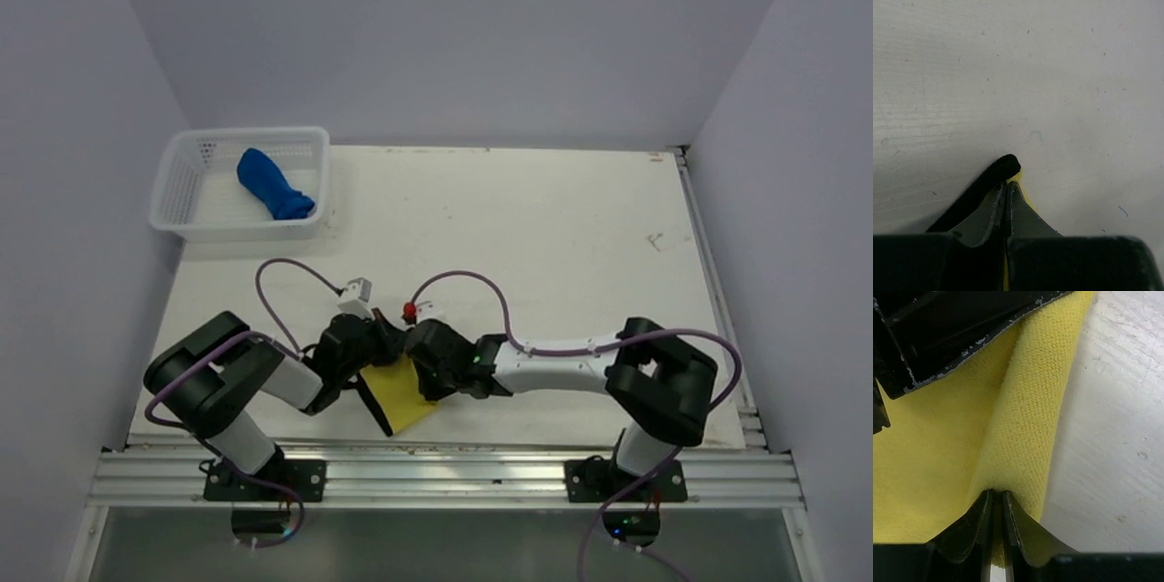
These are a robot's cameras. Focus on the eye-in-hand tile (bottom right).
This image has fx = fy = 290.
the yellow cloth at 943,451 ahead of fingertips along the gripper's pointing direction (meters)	0.021
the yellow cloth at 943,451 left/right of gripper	left
